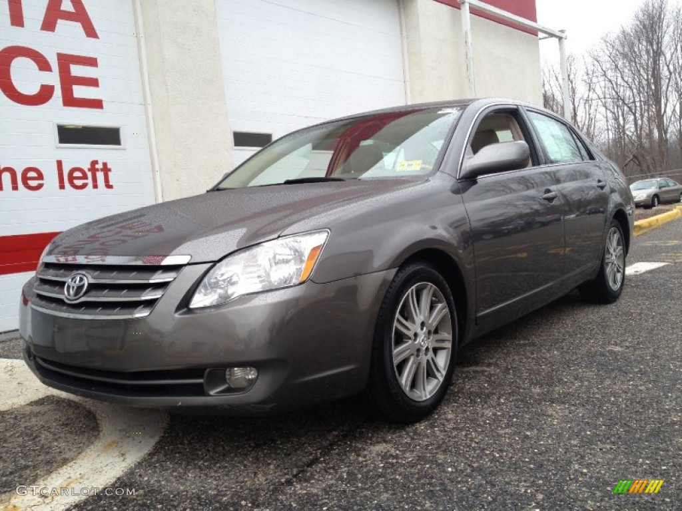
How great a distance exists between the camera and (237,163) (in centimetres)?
795

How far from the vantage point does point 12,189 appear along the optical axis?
569 centimetres

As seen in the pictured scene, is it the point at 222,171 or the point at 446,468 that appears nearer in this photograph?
the point at 446,468

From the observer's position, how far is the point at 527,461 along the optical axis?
84.3 inches

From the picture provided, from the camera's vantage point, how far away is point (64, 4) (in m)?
6.21

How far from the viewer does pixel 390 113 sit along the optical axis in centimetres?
360

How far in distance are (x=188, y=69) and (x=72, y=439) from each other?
562 cm

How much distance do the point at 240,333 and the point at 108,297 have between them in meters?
0.55

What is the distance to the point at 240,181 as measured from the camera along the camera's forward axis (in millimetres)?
3645

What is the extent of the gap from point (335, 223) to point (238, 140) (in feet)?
20.1

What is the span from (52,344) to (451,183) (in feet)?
6.26

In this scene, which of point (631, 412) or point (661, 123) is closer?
point (631, 412)

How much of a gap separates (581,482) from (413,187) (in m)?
1.39

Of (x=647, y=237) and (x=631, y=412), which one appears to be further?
(x=647, y=237)

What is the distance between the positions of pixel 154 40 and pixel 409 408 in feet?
19.8

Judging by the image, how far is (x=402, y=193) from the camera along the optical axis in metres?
2.65

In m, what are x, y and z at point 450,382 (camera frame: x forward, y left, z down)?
(2.79, -0.51, 0.59)

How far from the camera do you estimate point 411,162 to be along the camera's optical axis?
306 cm

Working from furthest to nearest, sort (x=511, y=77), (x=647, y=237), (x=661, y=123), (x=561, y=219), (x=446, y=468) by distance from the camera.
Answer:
(x=661, y=123), (x=511, y=77), (x=647, y=237), (x=561, y=219), (x=446, y=468)

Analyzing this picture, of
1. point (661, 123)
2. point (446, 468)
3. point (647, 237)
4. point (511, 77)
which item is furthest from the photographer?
point (661, 123)

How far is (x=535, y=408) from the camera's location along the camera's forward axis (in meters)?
2.62

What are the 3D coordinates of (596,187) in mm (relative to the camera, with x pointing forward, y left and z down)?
(4312, -1853, -495)

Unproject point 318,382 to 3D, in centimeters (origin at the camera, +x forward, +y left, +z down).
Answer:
(218, 8, 47)
